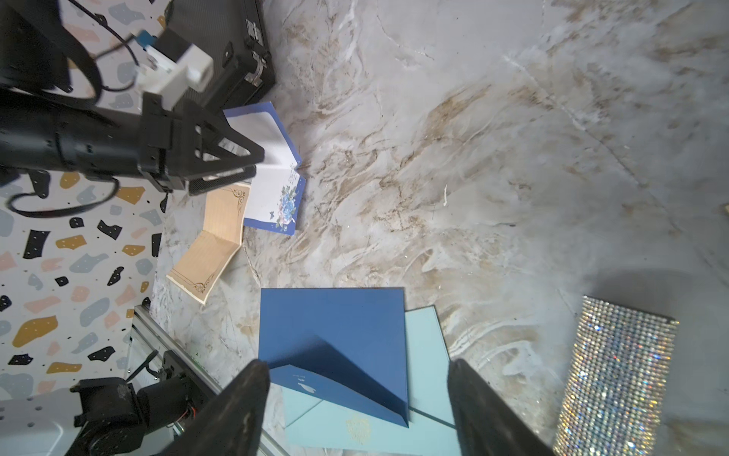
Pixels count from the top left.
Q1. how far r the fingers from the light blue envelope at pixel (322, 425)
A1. 0.249 metres

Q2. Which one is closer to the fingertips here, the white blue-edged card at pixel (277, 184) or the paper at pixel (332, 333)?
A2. the paper

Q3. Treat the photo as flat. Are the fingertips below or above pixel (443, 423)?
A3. above

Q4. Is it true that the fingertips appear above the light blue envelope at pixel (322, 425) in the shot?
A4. yes

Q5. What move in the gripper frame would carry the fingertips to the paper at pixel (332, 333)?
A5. 0.031 metres to the left, 0.140 metres down, 0.144 metres forward

